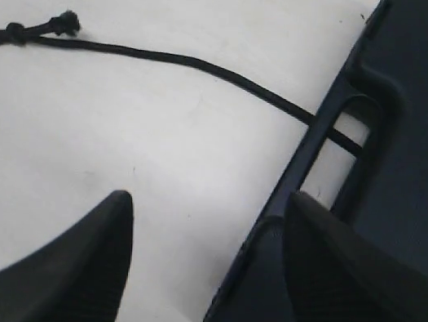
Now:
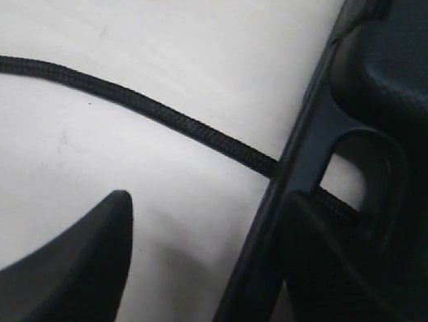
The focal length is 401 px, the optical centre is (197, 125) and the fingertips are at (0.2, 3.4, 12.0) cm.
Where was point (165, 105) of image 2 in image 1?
[255, 83]
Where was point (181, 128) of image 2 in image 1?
[264, 96]
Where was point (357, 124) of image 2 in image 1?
[358, 93]
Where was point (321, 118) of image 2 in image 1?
[337, 91]
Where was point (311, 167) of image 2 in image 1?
[328, 118]
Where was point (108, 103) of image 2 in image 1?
[226, 81]
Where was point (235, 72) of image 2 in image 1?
[296, 67]
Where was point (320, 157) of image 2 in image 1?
[334, 112]
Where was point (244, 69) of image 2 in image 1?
[302, 65]
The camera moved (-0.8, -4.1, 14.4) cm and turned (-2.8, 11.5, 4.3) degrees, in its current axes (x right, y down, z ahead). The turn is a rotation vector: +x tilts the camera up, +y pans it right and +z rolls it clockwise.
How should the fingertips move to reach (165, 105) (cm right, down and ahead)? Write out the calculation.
Same point in image 1: (255, 83)
Lens distortion: small
Corrected for the turn = (255, 83) rotated by (2.8, -11.5, -4.3) degrees = (170, 62)
Parallax in y = 62 - 105 = -43 px
Pixels from centre = 62 - 125 = -63 px
Depth = (focal length × move down - pixels from centre × move ahead) / parallax = (401 × (-4.1) - (-63) × 14.4) / (-43) = (-1644.1 - (-907.2)) / (-43) = -736.9 / (-43) = 17.1 cm
Right of the camera = (x - centre x) × depth / focal length = (165 - 197) × 17.1 / 401 = -1.4 cm
Down from the camera = (y - centre y) × depth / focal length = (105 - 125) × 17.1 / 401 = -0.9 cm
From the fingertips = (right, down, depth) - fingertips = (-1.4, -0.9, 17.1) - (0.2, 3.4, 12.0) = (-1.6, -4.3, 5.1) cm
Between the fingers? no
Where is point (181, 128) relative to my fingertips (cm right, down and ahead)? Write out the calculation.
Same point in image 1: (264, 96)
Lens distortion: small
Corrected for the turn = (264, 96) rotated by (2.8, -11.5, -4.3) degrees = (180, 75)
Parallax in y = 75 - 128 = -53 px
Pixels from centre = 75 - 125 = -50 px
Depth = (focal length × move down - pixels from centre × move ahead) / parallax = (401 × (-4.1) - (-50) × 14.4) / (-53) = (-1644.1 - (-720)) / (-53) = -924.1 / (-53) = 17.4 cm
Right of the camera = (x - centre x) × depth / focal length = (181 - 197) × 17.4 / 401 = -0.7 cm
Down from the camera = (y - centre y) × depth / focal length = (128 - 125) × 17.4 / 401 = 0.1 cm
From the fingertips = (right, down, depth) - fingertips = (-0.7, 0.1, 17.4) - (0.2, 3.4, 12.0) = (-0.9, -3.3, 5.4) cm
Between the fingers? no
